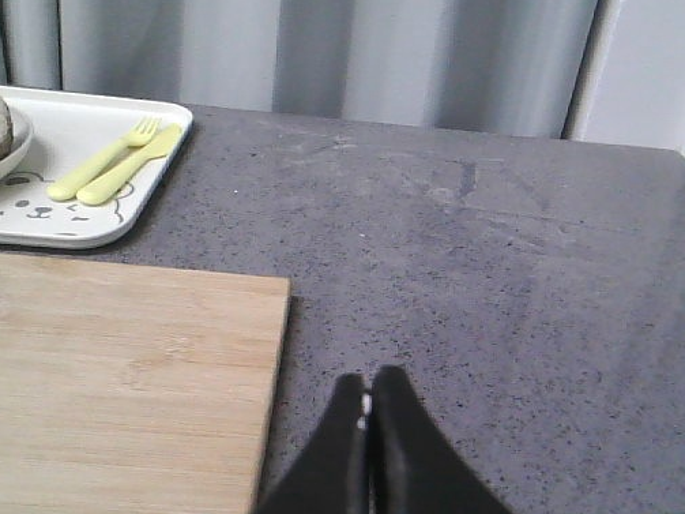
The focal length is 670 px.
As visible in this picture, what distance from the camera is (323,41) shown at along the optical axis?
698 mm

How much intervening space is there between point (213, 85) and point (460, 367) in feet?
1.565

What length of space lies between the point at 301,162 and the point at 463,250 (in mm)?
189

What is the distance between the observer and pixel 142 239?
480 millimetres

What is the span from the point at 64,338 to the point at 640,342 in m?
0.342

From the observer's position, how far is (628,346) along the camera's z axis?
1.381 feet

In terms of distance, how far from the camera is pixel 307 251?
1.593ft

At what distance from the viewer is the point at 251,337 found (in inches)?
14.65

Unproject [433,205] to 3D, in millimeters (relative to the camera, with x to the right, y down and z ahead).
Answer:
(78, -44, 567)

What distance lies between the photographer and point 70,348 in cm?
35.4

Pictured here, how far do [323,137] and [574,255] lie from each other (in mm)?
282

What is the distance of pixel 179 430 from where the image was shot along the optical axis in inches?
12.30

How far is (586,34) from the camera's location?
67.4 centimetres

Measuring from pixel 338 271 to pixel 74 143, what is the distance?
28.8 centimetres

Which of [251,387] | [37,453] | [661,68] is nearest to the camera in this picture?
[37,453]

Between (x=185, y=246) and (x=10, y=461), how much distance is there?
210 mm

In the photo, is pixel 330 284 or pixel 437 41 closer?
pixel 330 284

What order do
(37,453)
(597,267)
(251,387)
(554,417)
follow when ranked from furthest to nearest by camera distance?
1. (597,267)
2. (554,417)
3. (251,387)
4. (37,453)

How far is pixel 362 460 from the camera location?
3.37 inches

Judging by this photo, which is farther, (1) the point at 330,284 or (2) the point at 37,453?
(1) the point at 330,284

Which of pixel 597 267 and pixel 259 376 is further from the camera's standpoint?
pixel 597 267

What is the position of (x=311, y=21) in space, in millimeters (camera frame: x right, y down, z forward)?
(-32, -243, 689)

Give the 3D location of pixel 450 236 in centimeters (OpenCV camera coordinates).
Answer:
(8.4, -1.6, 52.1)
